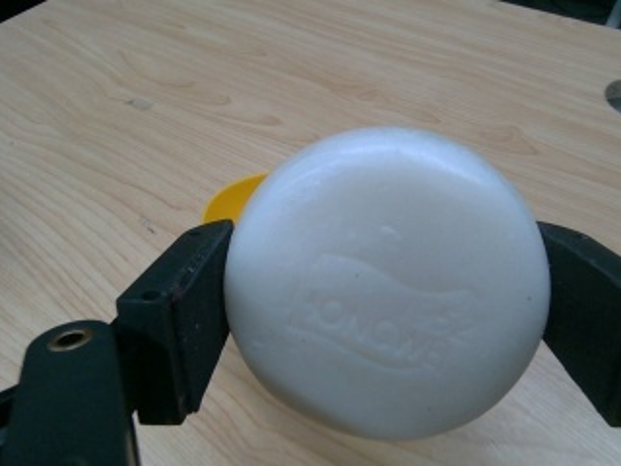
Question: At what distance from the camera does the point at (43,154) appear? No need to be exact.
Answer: Estimated at 0.31 meters.

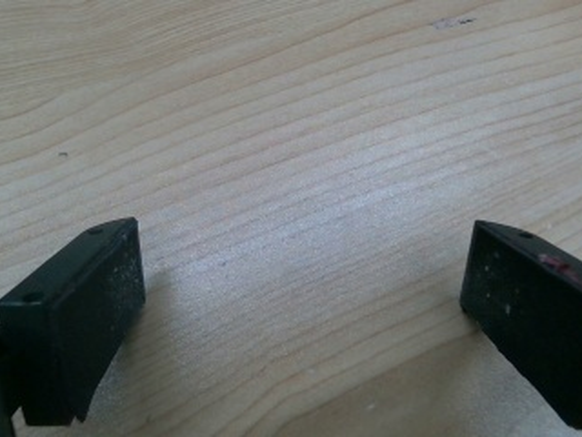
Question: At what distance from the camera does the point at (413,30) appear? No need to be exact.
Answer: Estimated at 0.16 meters.

